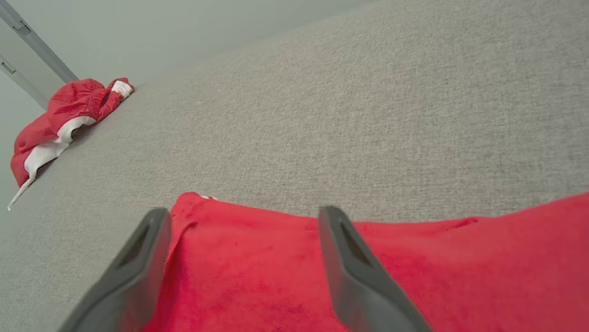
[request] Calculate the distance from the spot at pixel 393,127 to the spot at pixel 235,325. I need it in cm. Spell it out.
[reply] Fifteen centimetres.
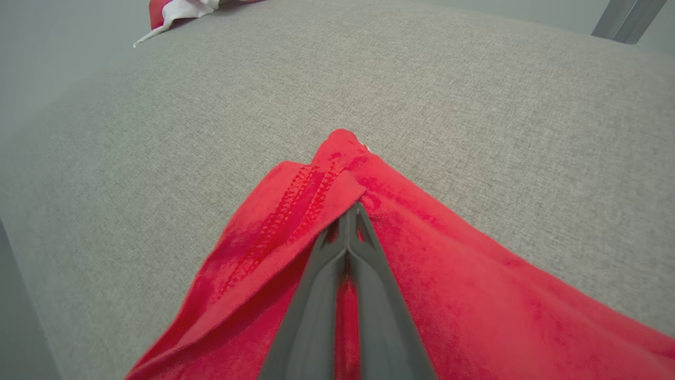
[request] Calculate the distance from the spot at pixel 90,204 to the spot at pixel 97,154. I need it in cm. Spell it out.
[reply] Five centimetres.
